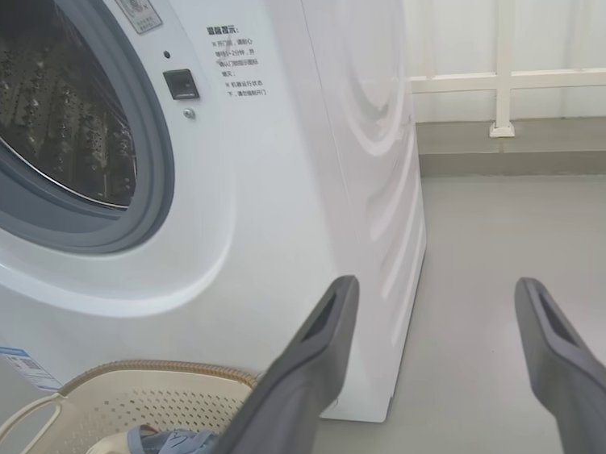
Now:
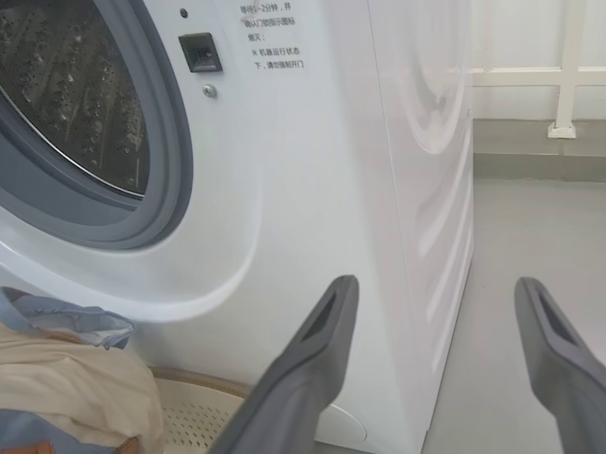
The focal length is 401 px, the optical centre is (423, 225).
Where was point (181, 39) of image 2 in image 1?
[165, 74]
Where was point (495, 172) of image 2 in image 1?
[443, 170]
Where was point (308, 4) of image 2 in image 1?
[268, 50]
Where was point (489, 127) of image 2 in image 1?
[436, 129]
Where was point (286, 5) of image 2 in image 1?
[251, 50]
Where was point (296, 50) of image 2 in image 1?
[260, 82]
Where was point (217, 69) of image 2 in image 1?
[195, 96]
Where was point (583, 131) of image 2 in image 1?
[520, 130]
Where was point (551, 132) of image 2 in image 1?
[492, 132]
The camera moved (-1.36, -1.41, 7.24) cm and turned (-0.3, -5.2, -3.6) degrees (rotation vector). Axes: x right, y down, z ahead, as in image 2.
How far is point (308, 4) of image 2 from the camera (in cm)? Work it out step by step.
Same point in image 1: (268, 50)
Lens distortion: small
Without the rotation = (268, 50) rotated by (0.3, 5.2, 3.6) degrees = (319, 45)
Disparity in y = 45 - 4 = 41 px
Pixels from centre = 45 - 225 = -180 px
Depth = (focal length * move down - pixels from centre * move ahead) / disparity = (401 * (-1.41) - (-180) * 7.24) / 41 = (-565.41 - (-1303.2)) / 41 = 737.79 / 41 = 18.0 cm
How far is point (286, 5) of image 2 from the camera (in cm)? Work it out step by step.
Same point in image 1: (251, 50)
Lens distortion: small
Without the rotation = (251, 50) rotated by (0.3, 5.2, 3.6) degrees = (303, 44)
Disparity in y = 44 - 5 = 39 px
Pixels from centre = 44 - 225 = -181 px
Depth = (focal length * move down - pixels from centre * move ahead) / disparity = (401 * (-1.41) - (-181) * 7.24) / 39 = (-565.41 - (-1310.44)) / 39 = 745.03 / 39 = 19.1 cm
